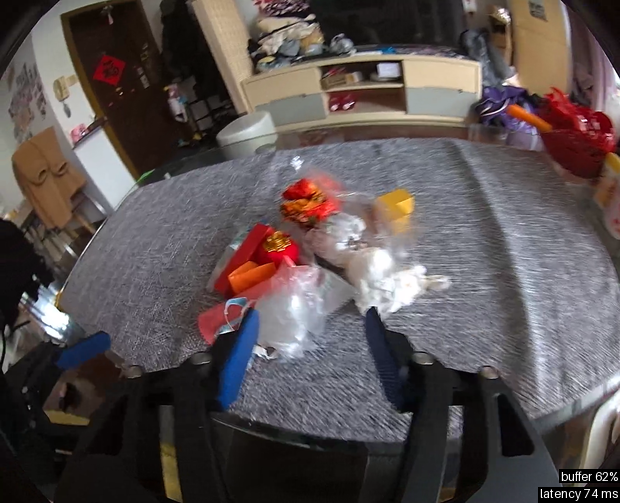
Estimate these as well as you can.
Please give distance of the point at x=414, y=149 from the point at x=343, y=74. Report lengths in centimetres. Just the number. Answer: 125.9
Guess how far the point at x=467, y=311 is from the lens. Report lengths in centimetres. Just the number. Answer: 15.5
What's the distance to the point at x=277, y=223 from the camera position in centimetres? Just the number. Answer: 27.1
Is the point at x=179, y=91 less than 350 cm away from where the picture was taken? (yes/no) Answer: Yes
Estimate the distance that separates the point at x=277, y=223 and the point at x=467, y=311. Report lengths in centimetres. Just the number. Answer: 21.5
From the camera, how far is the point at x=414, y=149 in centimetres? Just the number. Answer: 31.6
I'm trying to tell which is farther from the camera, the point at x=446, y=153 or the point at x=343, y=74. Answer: point at x=343, y=74
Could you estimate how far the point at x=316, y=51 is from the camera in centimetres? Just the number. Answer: 116.1
